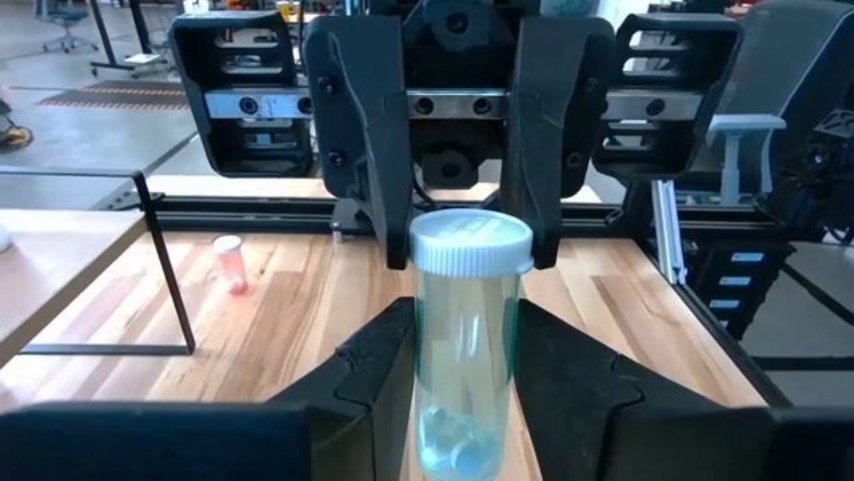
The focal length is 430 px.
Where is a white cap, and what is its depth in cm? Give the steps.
Location: (470, 242)
Edge pixels: (410, 243), (531, 243)
Apparent size = 531 - 410 = 121 px
Physical size ≈ 2.7 cm
Depth = focal length × physical size / apparent size = 430 × 2.7 / 121 = 9.6 cm
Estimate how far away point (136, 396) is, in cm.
35.7
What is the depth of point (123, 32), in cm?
495.5
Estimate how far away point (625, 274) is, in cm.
53.0
